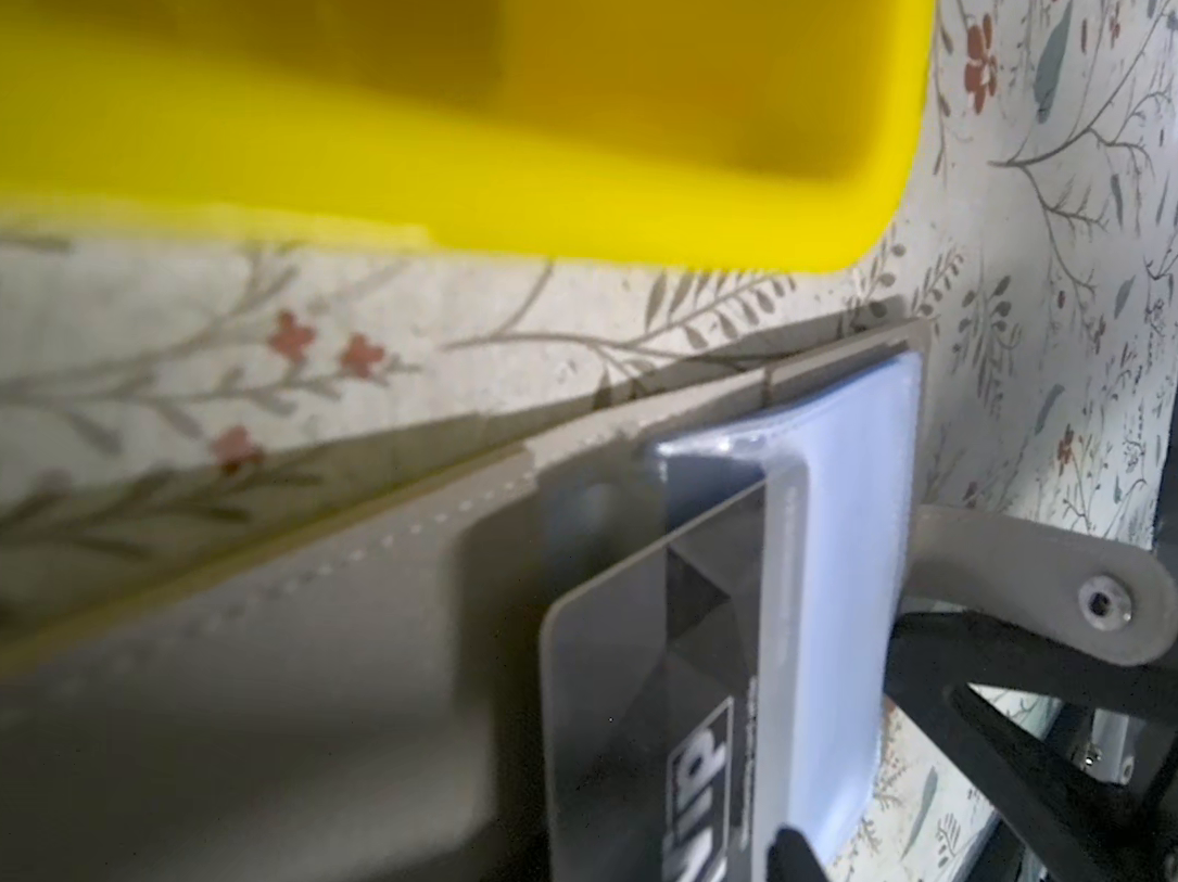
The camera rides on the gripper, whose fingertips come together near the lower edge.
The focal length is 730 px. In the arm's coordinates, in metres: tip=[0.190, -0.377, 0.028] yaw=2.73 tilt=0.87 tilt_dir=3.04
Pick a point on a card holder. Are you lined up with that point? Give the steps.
Card holder: at (251, 707)
Going straight down, the gripper lands at: (656, 881)
Gap right in the image ≈ -0.040 m
Gap up in the image ≈ 0.036 m
Image right, in the arm's axes = (cos(yaw), sin(yaw)) = (cos(2.73), sin(2.73)) = (-0.916, 0.400)
Image up, in the arm's axes = (-sin(yaw), cos(yaw)) = (-0.400, -0.916)
Move = gap right × image right + gap up × image up = -0.040 × (-0.916, 0.400) + 0.036 × (-0.400, -0.916) = (0.022, -0.049) m
Target = tip + move = (0.190, -0.377) + (0.022, -0.049) = (0.212, -0.426) m
Length of the move = √(0.022² + (-0.049)²) = 0.054 m
Lined up (within 0.02 m)? 0.054 ≥ 0.02, so no
